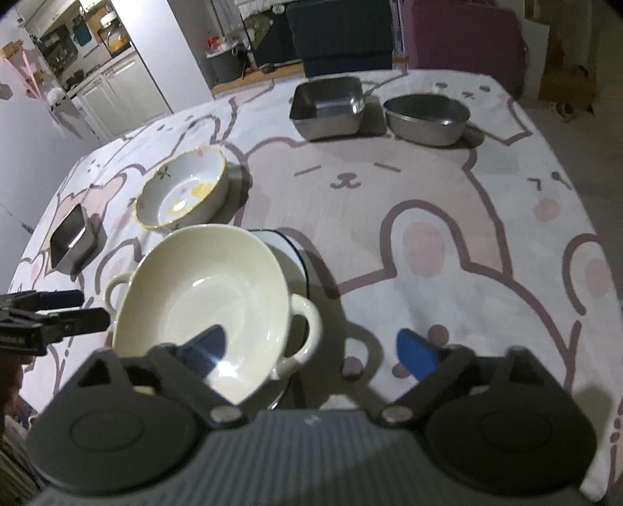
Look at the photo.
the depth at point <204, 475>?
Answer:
38mm.
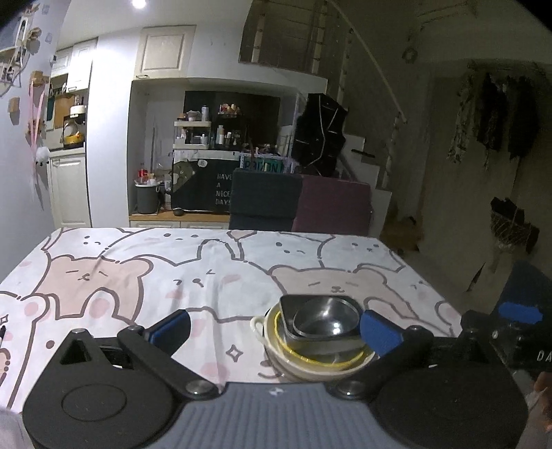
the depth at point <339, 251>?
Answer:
791mm.
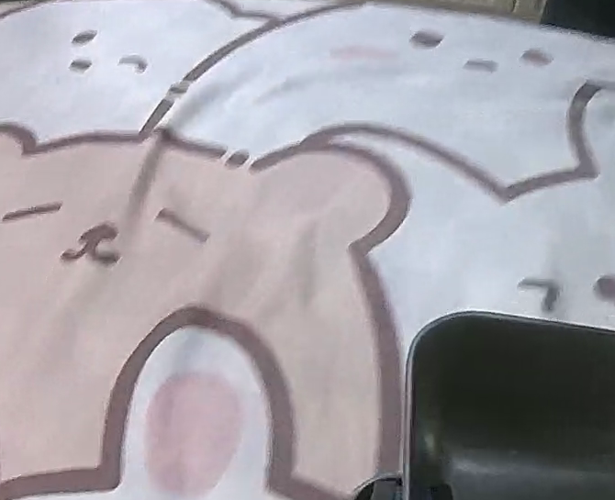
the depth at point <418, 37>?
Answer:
522mm.
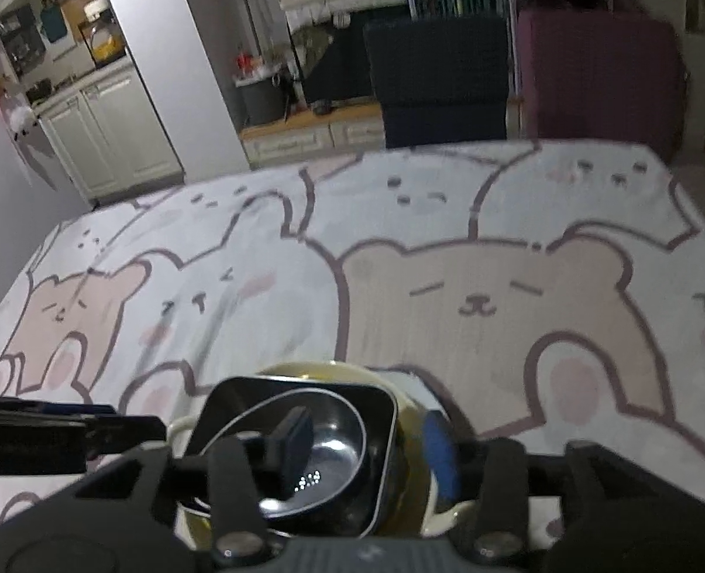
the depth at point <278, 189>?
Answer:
653mm.
